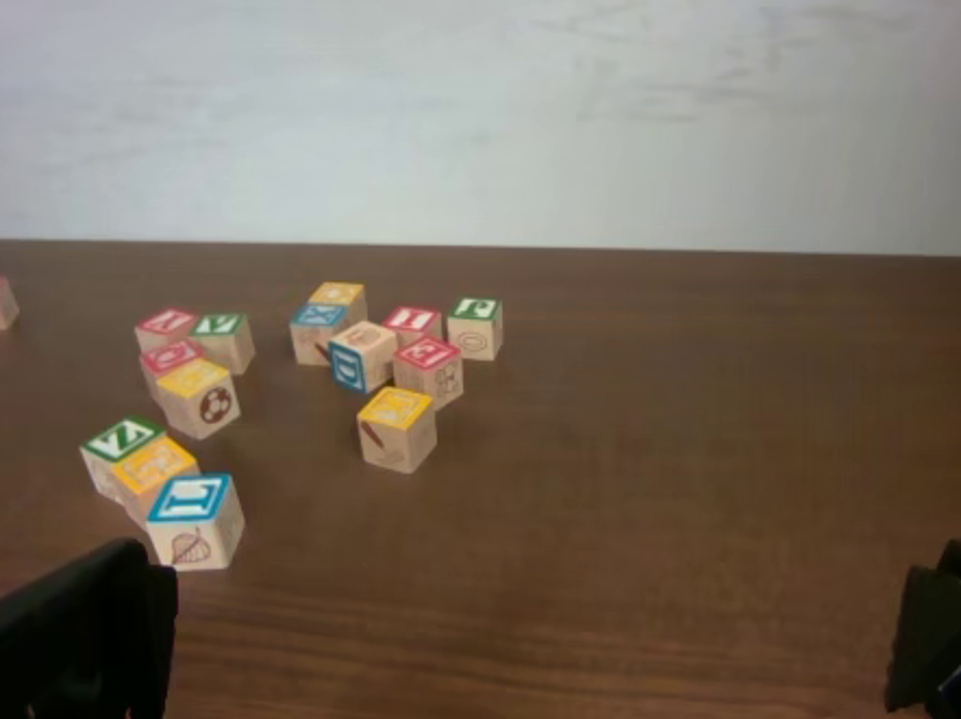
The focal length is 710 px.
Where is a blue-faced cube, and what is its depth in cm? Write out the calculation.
Location: (194, 524)
Edge pixels: (146, 522), (244, 522)
Size in the image = 244 - 146 = 98 px
True size ~ 4.2 cm
Depth = focal length * true size / size in the image = 710 * 4.2 / 98 = 30.4 cm
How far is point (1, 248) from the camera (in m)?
0.67
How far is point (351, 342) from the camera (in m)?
0.43
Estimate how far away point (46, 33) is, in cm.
58.2
